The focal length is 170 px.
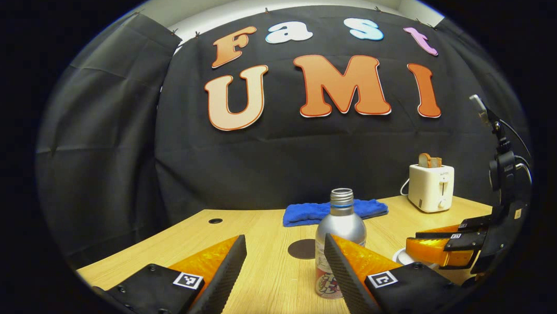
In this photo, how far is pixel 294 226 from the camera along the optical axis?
0.471 m

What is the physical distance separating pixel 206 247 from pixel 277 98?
62.1 cm

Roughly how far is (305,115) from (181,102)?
0.625 m

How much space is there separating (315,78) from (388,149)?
438 millimetres

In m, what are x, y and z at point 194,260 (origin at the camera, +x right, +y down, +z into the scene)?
(-0.060, 0.081, 0.085)

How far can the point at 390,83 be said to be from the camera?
0.544 meters

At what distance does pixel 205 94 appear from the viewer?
0.698 meters

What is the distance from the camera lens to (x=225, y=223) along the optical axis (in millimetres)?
518

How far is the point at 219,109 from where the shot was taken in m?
0.669

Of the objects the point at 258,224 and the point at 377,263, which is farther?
the point at 258,224

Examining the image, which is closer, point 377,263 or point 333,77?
point 377,263

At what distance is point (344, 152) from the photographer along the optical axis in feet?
1.933

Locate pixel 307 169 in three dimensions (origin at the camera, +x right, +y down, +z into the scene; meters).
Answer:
(0.109, 0.052, 0.613)

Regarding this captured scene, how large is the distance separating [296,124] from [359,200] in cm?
40.7

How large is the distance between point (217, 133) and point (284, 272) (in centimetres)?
60.9

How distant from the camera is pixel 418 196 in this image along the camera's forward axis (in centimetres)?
43.0

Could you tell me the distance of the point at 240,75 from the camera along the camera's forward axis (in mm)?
673

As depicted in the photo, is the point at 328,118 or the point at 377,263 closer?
the point at 377,263

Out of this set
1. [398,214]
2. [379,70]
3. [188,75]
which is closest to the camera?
[398,214]

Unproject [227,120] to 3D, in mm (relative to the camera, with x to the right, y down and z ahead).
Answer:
(-213, -174, 655)

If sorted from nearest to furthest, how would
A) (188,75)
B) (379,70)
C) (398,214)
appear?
(398,214) < (379,70) < (188,75)

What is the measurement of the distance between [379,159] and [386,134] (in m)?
0.122

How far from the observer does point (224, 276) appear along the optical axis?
0.074m
